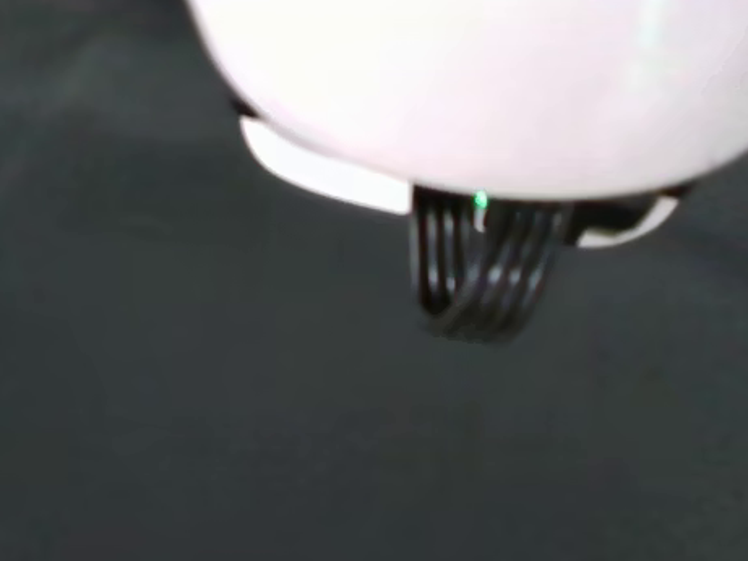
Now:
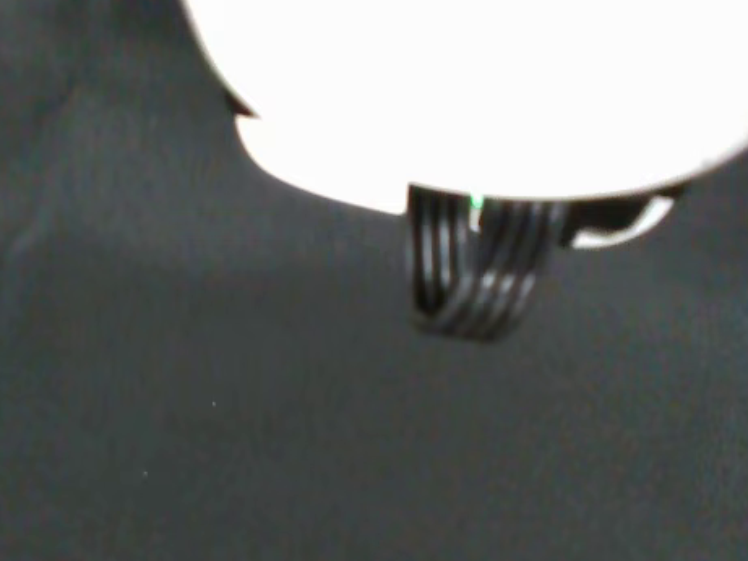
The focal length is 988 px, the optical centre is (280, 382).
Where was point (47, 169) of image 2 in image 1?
[97, 84]
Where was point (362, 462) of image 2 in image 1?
[251, 272]
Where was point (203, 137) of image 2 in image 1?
[200, 70]
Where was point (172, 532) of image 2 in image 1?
[117, 301]
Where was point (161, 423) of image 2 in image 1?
[127, 237]
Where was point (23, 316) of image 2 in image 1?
[59, 168]
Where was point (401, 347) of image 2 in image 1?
[296, 205]
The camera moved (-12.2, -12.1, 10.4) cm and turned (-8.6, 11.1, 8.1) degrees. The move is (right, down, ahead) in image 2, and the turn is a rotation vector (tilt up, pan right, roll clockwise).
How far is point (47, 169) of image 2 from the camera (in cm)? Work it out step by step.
Same point in image 1: (97, 84)
Lens distortion: small
Corrected for the turn = (97, 84) rotated by (8.6, -11.1, -8.1) degrees = (-187, -64)
Parallax in x = -187 - 47 = -234 px
Pixels from centre = -187 - 280 = -467 px
Depth = (focal length * move right - pixels from centre * move ahead) / parallax = (988 * (-12.2) - (-467) * 10.4) / (-234) = (-12053.6 - (-4856.8)) / (-234) = -7196.8 / (-234) = 30.8 cm
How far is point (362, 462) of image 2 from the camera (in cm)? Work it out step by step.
Same point in image 1: (251, 272)
Lens distortion: small
Corrected for the turn = (251, 272) rotated by (8.6, -11.1, -8.1) degrees = (25, 133)
Parallax in x = 25 - 362 = -337 px
Pixels from centre = 25 - 280 = -255 px
Depth = (focal length * move right - pixels from centre * move ahead) / parallax = (988 * (-12.2) - (-255) * 10.4) / (-337) = (-12053.6 - (-2652)) / (-337) = -9401.6 / (-337) = 27.9 cm
